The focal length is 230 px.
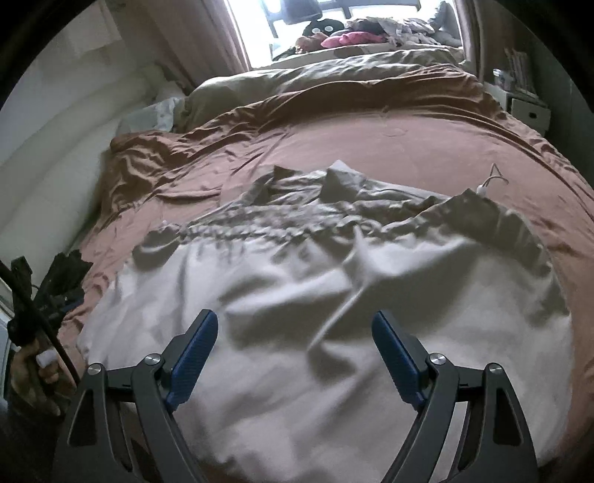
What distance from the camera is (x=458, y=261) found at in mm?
171

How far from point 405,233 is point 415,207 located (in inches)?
1.75

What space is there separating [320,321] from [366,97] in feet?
2.186

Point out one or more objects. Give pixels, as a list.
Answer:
- rumpled beige duvet (316, 77)
- white drawstring (480, 189)
- bright window (259, 29)

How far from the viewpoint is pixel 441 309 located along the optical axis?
159mm

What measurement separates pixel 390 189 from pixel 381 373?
21.3 cm

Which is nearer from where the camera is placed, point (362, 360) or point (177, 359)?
point (177, 359)

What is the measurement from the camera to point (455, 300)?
15.8 cm

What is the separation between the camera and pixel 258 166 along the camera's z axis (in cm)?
50.2

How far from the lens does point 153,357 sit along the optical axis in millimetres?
66

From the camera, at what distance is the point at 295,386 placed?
6.18 inches

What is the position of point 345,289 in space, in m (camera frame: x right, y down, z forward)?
(0.043, 0.033, 0.194)

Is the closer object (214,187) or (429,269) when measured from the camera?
(429,269)

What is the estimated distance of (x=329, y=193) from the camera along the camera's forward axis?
0.996 ft

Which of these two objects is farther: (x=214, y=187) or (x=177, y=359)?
(x=214, y=187)

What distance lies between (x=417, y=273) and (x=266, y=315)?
0.135 m

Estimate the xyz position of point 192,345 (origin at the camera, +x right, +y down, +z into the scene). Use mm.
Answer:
(-40, 37, 78)

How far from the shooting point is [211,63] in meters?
1.054
